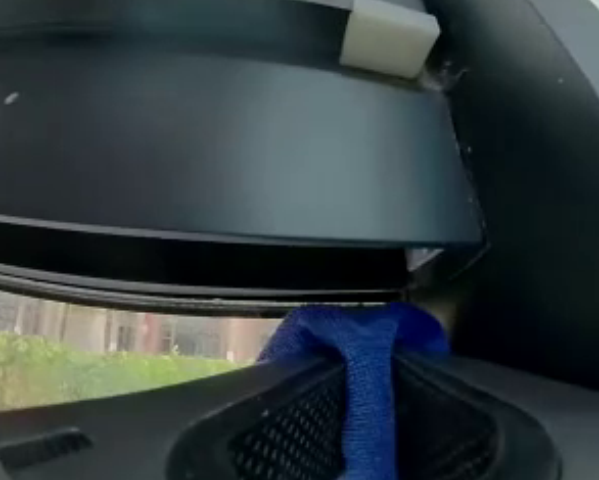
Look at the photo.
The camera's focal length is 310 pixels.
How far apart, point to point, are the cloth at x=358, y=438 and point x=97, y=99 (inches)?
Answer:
5.8
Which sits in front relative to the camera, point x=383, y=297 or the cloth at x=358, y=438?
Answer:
cloth at x=358, y=438
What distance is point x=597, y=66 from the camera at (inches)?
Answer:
1.9
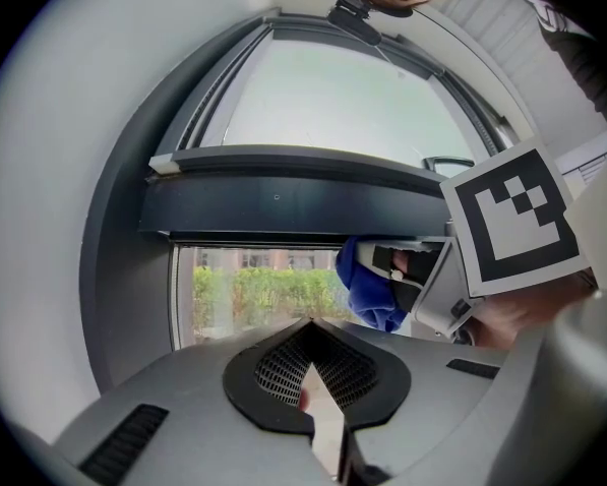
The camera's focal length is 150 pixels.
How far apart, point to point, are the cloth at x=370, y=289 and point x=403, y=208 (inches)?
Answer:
4.1
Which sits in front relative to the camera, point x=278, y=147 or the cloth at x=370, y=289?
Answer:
point x=278, y=147
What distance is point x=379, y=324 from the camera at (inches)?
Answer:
6.2
